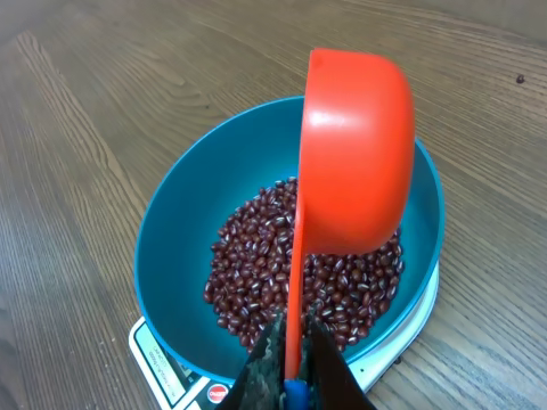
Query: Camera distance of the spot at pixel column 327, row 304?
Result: 209mm
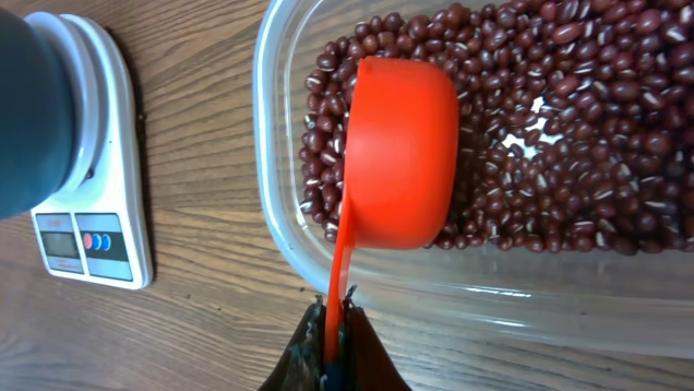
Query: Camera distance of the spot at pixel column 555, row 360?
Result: 151mm
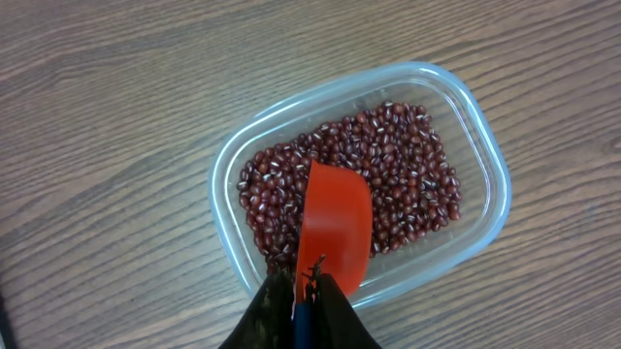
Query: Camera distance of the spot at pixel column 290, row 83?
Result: 249mm
